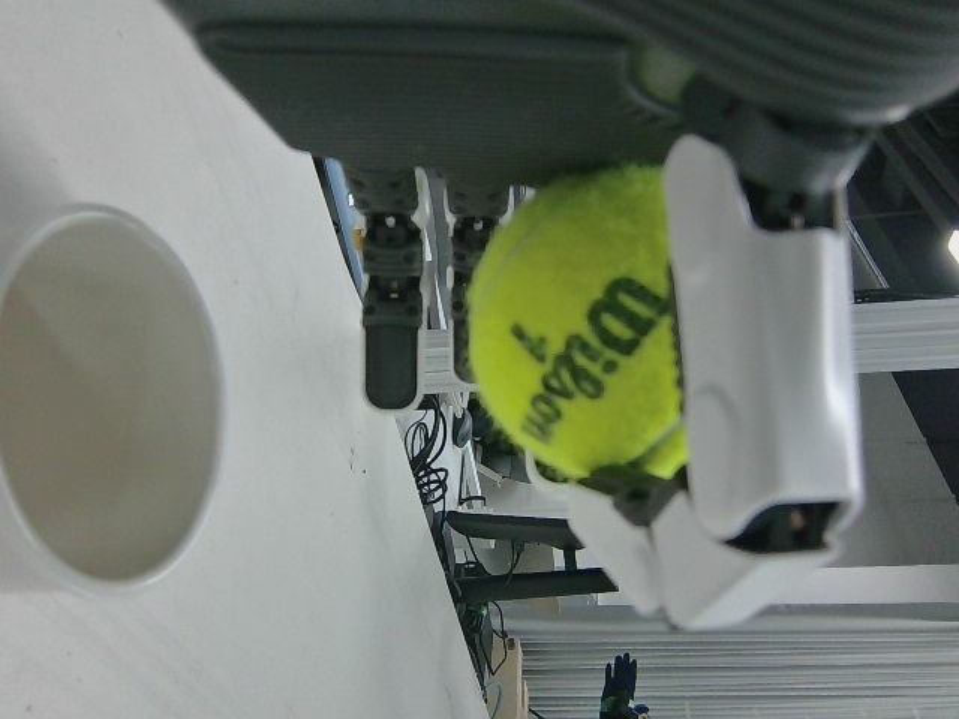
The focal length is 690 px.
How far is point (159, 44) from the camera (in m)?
0.352
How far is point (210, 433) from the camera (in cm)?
21.5
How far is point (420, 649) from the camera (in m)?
0.835
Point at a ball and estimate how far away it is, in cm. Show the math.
Position in the image: (577, 322)
Opposite edges: (559, 180), (585, 477)
Size in pixels = sqrt((585 - 559)^2 + (477 - 180)^2) = 298 px
Real size ≈ 5.1 cm
Depth = focal length * real size / size in pixels = 690 * 5.1 / 298 = 11.8 cm
